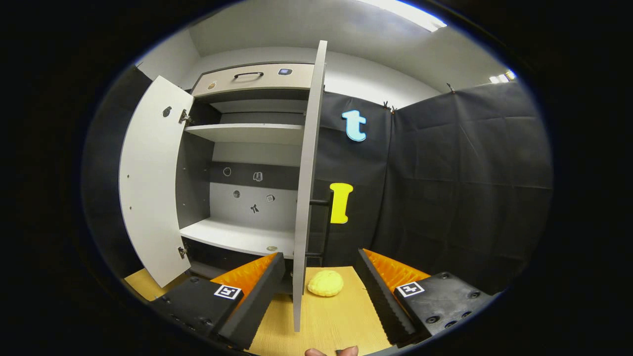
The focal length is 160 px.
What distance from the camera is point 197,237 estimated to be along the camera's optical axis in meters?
0.438

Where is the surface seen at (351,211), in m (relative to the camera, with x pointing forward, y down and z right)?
(1.120, 0.249, 0.253)

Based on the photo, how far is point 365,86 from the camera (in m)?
1.263

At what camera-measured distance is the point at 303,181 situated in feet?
0.653

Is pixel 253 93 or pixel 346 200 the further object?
pixel 346 200

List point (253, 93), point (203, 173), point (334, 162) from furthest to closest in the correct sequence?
point (334, 162) > point (203, 173) > point (253, 93)

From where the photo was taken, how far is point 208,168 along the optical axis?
0.693m

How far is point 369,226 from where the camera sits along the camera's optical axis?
3.757 ft

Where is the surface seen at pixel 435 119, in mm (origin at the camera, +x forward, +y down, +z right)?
(767, -469, 790)

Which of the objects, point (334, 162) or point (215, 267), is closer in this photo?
point (215, 267)

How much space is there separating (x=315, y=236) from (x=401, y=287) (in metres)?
1.060

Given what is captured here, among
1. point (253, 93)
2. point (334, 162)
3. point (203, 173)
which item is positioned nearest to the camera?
point (253, 93)

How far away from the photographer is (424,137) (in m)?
0.863

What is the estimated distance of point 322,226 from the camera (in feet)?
3.511

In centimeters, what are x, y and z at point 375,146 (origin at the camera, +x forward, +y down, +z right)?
(117.6, -31.7, 46.0)

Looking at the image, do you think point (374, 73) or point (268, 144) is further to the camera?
point (374, 73)

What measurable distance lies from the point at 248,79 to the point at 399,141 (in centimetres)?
112.4

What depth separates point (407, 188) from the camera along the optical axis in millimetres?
954

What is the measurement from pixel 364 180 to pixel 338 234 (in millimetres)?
487

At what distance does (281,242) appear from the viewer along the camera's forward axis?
0.576 meters

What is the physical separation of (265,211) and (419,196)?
2.995 ft

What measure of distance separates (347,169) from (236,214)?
0.802 metres

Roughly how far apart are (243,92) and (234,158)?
16.12 inches
